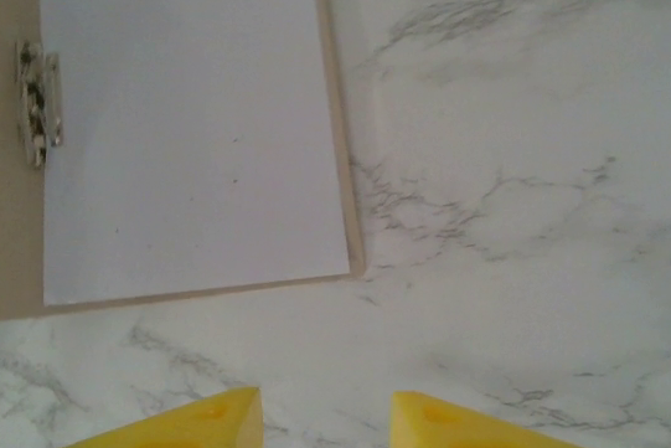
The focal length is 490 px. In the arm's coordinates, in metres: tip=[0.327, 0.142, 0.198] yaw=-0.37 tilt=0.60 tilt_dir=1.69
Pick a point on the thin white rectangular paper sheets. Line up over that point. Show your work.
Thin white rectangular paper sheets: at (187, 109)
Going straight down, the gripper lands at: (429, 320)
Gap right in the picture: about -0.153 m
Gap up in the picture: about 0.132 m
Picture right, in the arm's axes = (cos(yaw), sin(yaw)) = (cos(-0.37), sin(-0.37)) = (0.932, -0.362)
Picture up, in the arm's axes = (-sin(yaw), cos(yaw)) = (0.362, 0.932)
Move = gap right * picture right + gap up * picture up = -0.153 * (0.932, -0.362) + 0.132 * (0.362, 0.932) = (-0.095, 0.178) m
Target = tip + move = (0.327, 0.142) + (-0.095, 0.178) = (0.232, 0.320) m
Length of the move = sqrt((-0.095)^2 + 0.178^2) = 0.202 m
Lined up before moving (within 0.02 m)? 0.202 >= 0.02, so no
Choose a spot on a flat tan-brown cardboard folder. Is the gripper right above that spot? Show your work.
Flat tan-brown cardboard folder: at (1, 195)
Going straight down, the gripper lands at: (429, 320)
Gap right in the picture: about -0.312 m
Gap up in the picture: about 0.082 m
Picture right, in the arm's axes = (cos(yaw), sin(yaw)) = (cos(-0.37), sin(-0.37)) = (0.932, -0.362)
Picture up, in the arm's axes = (-sin(yaw), cos(yaw)) = (0.362, 0.932)
Move = gap right * picture right + gap up * picture up = -0.312 * (0.932, -0.362) + 0.082 * (0.362, 0.932) = (-0.261, 0.189) m
Target = tip + move = (0.327, 0.142) + (-0.261, 0.189) = (0.066, 0.331) m
Length of the move = sqrt((-0.261)^2 + 0.189^2) = 0.322 m
Lined up (within 0.02 m)? 0.322 >= 0.02, so no
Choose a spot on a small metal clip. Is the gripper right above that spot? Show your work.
Small metal clip: at (37, 103)
Going straight down, the gripper lands at: (429, 320)
Gap right in the picture: about -0.281 m
Gap up in the picture: about 0.149 m
Picture right, in the arm's axes = (cos(yaw), sin(yaw)) = (cos(-0.37), sin(-0.37)) = (0.932, -0.362)
Picture up, in the arm's axes = (-sin(yaw), cos(yaw)) = (0.362, 0.932)
Move = gap right * picture right + gap up * picture up = -0.281 * (0.932, -0.362) + 0.149 * (0.362, 0.932) = (-0.208, 0.241) m
Target = tip + move = (0.327, 0.142) + (-0.208, 0.241) = (0.119, 0.383) m
Length of the move = sqrt((-0.208)^2 + 0.241^2) = 0.318 m
Lined up (within 0.02 m)? 0.318 >= 0.02, so no
